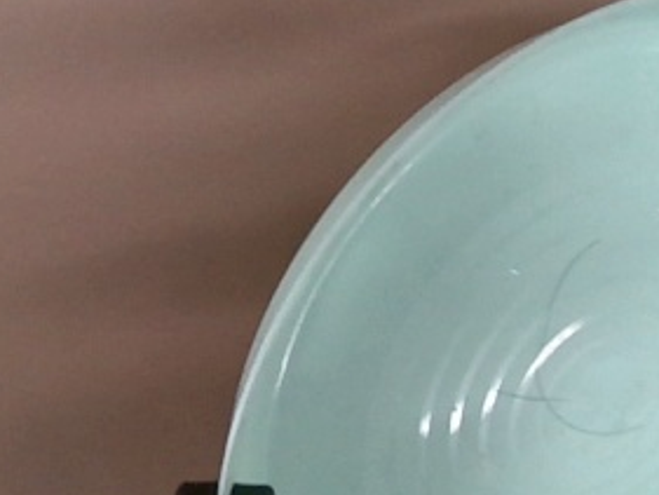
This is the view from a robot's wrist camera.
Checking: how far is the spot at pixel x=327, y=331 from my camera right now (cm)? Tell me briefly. From where the picture was taken, the spot at pixel x=327, y=331 is about 16.5 cm away.
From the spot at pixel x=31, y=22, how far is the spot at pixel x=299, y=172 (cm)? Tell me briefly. The spot at pixel x=31, y=22 and the spot at pixel x=299, y=172 are 9.9 cm apart.
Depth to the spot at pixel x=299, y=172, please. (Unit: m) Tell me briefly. The camera is separated from the spot at pixel x=299, y=172 by 0.304 m.
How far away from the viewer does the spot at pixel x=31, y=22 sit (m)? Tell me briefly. Seen from the camera, the spot at pixel x=31, y=22 lies at a depth of 0.283 m.
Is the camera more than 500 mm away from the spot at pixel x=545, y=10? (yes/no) No.
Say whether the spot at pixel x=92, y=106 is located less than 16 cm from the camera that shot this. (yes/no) No.
